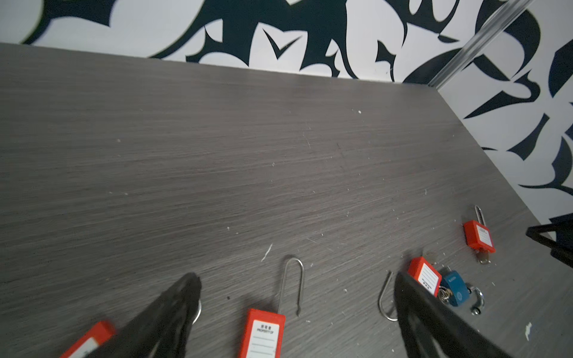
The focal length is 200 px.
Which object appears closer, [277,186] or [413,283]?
[413,283]

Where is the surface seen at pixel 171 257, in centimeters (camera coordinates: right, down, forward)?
(-13.5, 8.9, 22.0)

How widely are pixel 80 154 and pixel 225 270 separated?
21.7 cm

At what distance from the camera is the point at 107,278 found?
0.195 metres

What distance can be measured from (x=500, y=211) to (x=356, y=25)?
1.714ft

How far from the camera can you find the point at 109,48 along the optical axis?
324mm

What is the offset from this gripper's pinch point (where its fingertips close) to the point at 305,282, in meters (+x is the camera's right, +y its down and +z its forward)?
(0.015, 0.081, 0.159)

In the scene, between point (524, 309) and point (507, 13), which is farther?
point (507, 13)

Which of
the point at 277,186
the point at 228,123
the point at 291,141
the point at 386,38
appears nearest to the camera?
the point at 277,186

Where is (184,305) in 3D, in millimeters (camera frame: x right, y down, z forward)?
(-47, 53, 85)

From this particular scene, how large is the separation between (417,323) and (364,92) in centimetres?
52.6

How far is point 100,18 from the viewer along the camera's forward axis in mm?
296

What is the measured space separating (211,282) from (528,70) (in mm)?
859

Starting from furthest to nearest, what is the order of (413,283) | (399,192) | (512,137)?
(512,137) → (399,192) → (413,283)

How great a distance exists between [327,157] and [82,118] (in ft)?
1.174

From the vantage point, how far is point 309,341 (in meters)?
0.225

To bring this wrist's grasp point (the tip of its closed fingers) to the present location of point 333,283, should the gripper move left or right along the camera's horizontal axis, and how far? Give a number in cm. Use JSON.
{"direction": "right", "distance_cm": 5.3}

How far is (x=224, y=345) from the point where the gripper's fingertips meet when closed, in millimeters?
168

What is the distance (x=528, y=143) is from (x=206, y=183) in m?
0.814

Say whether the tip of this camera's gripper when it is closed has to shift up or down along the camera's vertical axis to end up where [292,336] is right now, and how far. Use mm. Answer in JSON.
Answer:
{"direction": "down", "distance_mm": 121}

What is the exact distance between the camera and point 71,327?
0.173 meters

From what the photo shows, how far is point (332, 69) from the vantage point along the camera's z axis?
52.1 cm

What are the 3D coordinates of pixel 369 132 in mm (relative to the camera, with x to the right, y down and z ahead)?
(169, -81, 447)

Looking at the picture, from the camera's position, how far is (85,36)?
12.06 inches

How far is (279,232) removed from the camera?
27.3 centimetres

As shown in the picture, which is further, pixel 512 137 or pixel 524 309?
pixel 512 137

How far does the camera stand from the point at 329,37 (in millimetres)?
448
